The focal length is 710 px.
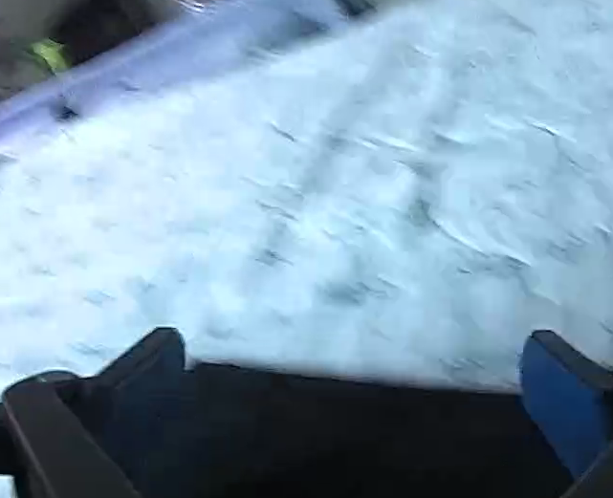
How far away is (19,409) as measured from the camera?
8.7 centimetres

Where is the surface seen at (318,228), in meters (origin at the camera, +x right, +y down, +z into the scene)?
(0.008, -0.013, 0.454)

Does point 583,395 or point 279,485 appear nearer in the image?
point 583,395

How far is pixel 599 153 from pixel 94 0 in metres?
2.947

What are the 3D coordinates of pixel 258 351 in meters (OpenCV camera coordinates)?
(-0.026, 0.054, 0.374)

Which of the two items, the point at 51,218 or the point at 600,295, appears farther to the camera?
the point at 51,218

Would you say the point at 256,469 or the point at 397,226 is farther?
the point at 397,226

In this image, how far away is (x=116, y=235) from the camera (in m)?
0.622

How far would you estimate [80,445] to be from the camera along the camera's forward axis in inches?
3.14

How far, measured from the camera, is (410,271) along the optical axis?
37.1cm

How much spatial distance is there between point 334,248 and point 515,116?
15.4 centimetres

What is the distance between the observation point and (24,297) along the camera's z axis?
0.605 meters

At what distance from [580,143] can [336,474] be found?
245mm

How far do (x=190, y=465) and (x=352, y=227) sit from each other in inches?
7.49

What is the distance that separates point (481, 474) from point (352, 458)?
54mm

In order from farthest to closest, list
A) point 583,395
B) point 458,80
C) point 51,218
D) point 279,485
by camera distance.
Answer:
point 51,218 > point 458,80 > point 279,485 > point 583,395

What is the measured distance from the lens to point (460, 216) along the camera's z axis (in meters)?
0.389

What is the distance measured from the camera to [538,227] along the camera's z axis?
0.345 metres

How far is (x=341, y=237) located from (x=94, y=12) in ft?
9.147

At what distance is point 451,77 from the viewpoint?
1.849ft

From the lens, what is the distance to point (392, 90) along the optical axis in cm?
59.9

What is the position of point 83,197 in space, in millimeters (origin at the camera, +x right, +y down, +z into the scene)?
(-256, -56, 783)

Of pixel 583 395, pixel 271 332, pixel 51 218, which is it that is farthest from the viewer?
pixel 51 218
